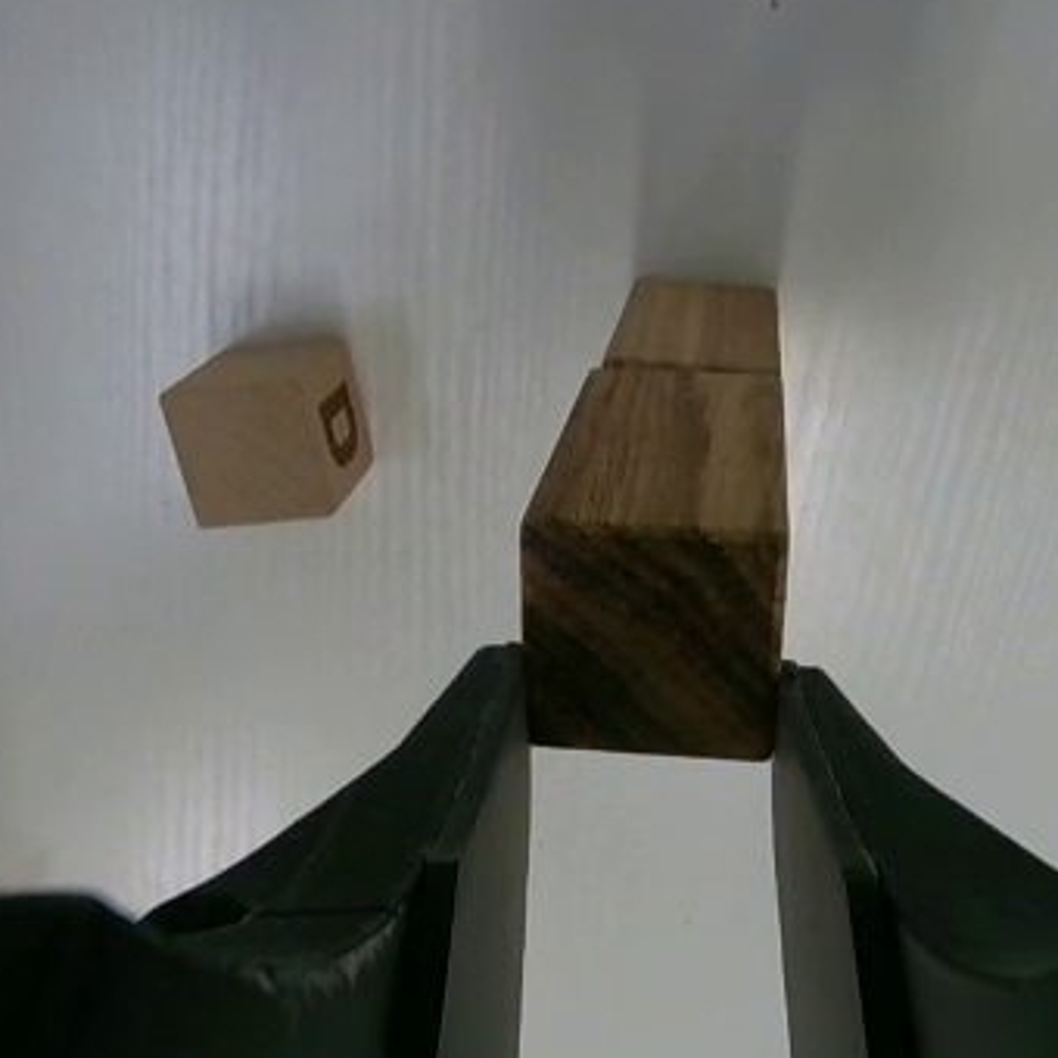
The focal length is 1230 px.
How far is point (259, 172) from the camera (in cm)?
24.9
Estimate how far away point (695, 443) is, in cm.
15.7
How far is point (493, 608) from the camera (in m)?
0.289
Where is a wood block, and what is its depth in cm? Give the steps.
Position in the image: (266, 424)
Edges: (178, 457), (362, 411)
Apparent size = sqrt((362 - 178)**2 + (457 - 411)**2) = 190 px
Real size ~ 3.9 cm
Depth = focal length * real size / apparent size = 1230 * 3.9 / 190 = 25.2 cm
